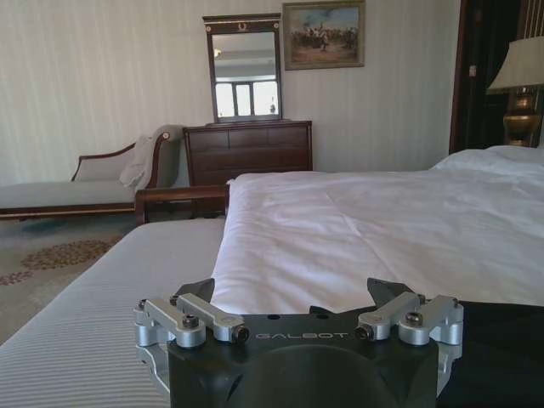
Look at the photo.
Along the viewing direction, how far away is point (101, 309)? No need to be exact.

Around 82 cm

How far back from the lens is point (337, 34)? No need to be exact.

Around 330 cm

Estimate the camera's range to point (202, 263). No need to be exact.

Around 108 cm

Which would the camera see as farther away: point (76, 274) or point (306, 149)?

Point (306, 149)

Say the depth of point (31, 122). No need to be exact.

Around 339 cm

